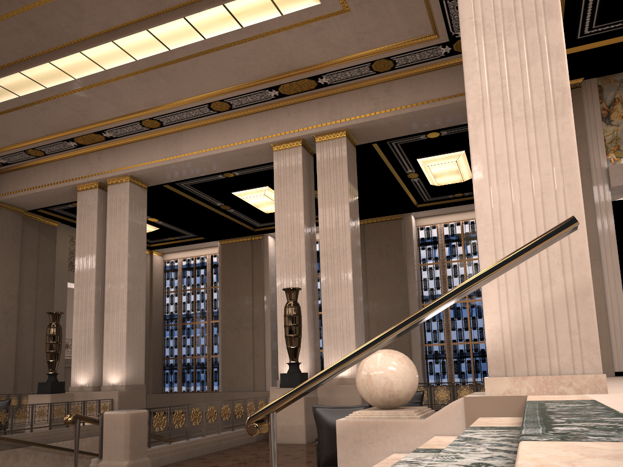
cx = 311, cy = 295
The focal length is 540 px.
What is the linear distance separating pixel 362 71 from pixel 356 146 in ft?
6.01

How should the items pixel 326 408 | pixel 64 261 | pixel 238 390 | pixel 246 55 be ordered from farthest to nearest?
pixel 238 390
pixel 64 261
pixel 246 55
pixel 326 408

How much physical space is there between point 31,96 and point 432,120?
8.61m

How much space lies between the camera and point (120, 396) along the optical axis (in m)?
12.6

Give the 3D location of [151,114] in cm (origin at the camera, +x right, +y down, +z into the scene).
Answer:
(-367, -416, 1232)

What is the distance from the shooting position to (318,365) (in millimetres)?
11617

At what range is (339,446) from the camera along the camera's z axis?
399 centimetres

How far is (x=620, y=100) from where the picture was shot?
9564 millimetres

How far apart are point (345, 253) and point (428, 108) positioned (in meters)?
3.31

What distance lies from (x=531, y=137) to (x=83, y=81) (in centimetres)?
1013

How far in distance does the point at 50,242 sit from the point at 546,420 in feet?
58.4

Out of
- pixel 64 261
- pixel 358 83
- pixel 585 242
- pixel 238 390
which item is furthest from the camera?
pixel 238 390

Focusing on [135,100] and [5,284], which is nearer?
[135,100]

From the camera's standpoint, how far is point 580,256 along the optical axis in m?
3.56

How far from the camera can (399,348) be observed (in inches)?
677

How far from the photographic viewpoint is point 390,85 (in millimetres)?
11035

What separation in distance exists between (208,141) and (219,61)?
2.37 metres

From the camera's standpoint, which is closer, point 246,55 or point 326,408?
point 326,408

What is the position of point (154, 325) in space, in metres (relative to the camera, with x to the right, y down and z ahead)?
(-6.18, 1.20, 21.08)

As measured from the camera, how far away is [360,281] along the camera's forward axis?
453 inches

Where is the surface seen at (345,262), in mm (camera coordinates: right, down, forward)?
(699, -663, 11091)

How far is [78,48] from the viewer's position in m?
10.0

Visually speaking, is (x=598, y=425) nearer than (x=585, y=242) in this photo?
Yes
